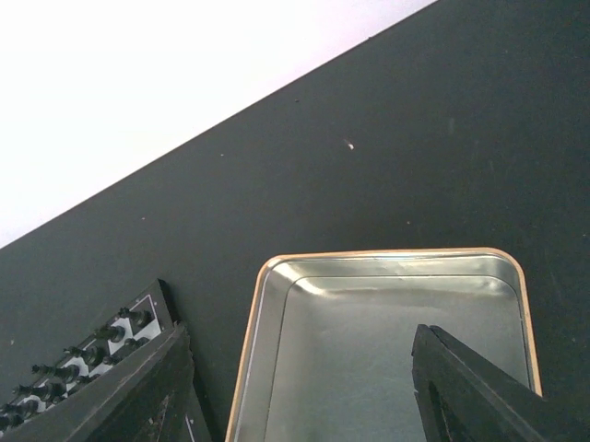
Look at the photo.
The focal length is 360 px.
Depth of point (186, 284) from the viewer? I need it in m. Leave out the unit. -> 0.391
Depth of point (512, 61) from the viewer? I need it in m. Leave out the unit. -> 0.339
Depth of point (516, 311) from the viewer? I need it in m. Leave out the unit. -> 0.241
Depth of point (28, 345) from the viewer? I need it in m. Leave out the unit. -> 0.465
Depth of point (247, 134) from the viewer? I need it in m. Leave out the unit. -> 0.463
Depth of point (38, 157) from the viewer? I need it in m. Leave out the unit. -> 0.516
